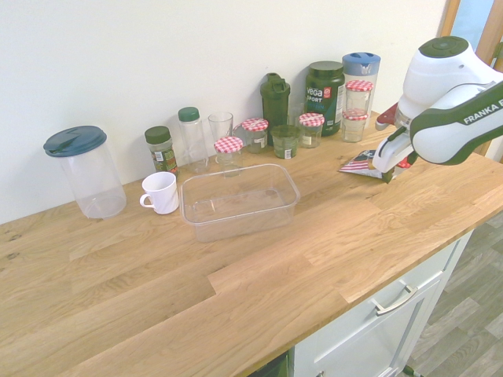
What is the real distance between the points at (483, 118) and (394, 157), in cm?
24.5
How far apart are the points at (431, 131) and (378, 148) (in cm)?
17.2
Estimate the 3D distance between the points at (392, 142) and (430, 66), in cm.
16.3
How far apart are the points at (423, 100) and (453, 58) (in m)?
0.08
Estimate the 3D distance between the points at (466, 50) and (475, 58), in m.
0.02
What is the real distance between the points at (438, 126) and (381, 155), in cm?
18.3
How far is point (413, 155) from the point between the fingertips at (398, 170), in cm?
5.0
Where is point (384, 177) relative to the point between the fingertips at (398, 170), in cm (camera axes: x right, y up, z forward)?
-4.5, -1.9, -2.2
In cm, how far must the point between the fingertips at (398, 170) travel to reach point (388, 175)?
7.0
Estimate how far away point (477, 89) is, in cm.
47.0
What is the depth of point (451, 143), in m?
0.45
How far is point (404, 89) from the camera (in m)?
0.56
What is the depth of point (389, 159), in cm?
63.5
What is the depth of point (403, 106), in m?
0.59
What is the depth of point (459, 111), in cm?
42.5
